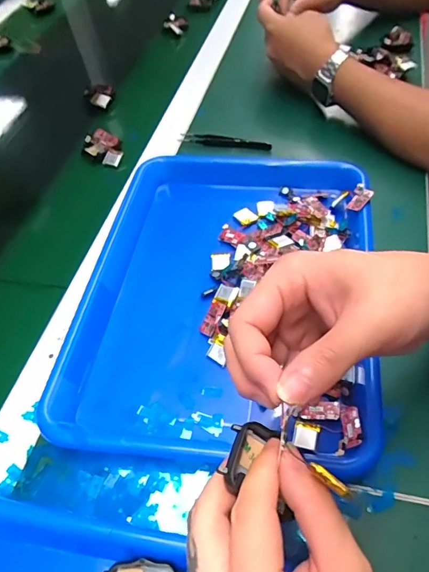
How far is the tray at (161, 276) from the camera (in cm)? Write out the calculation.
Opposite edges: (35, 412), (383, 412)
True span ≈ 31.6 cm
Apparent span = 383 - 35 = 348 px
Focal length ≈ 420 px
Distance from the camera = focal length · true span / apparent span = 420 · 31.6 / 348 = 38.1 cm
